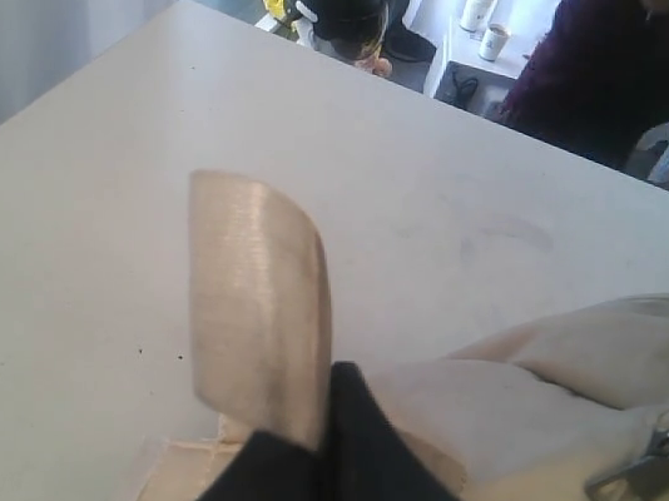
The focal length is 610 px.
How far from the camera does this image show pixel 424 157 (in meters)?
0.585

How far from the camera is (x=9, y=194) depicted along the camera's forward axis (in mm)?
442

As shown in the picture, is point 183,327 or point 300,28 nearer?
point 183,327

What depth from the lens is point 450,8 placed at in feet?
9.002

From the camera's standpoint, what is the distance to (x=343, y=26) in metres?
1.927

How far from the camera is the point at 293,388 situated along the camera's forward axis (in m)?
0.103

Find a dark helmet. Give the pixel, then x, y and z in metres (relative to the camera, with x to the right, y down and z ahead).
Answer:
(340, 1), at (0.016, -0.752, 1.868)

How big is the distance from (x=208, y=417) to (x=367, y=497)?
0.978ft

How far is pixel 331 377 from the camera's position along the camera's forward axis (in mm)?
108

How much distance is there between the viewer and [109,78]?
1.868 ft

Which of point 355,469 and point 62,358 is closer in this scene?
point 355,469

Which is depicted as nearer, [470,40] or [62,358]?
[62,358]

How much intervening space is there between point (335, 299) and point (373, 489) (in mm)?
363

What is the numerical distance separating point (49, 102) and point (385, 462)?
1.755 feet

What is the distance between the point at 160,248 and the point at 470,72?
221.6 centimetres

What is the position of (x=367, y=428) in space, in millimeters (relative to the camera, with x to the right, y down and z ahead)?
(5, 26, 90)

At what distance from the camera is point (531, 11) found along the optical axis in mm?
2518

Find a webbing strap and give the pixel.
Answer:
(258, 308)

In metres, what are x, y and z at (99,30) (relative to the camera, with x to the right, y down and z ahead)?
(-0.242, -0.227, 0.630)
